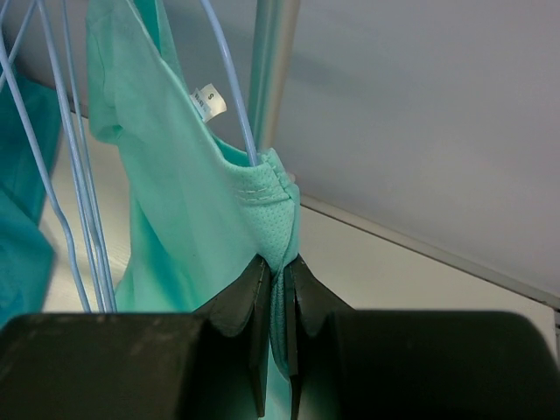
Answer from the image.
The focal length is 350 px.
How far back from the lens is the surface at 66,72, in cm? 53.7 cm.
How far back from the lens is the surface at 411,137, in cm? 43.0 cm.
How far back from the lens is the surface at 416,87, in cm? 37.0 cm.
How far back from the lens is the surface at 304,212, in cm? 58.4 cm.
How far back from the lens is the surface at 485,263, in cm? 60.3 cm.
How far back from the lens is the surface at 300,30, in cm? 36.3 cm.
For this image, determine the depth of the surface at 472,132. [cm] 39.3 cm.
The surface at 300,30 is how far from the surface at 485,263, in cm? 50.7 cm.
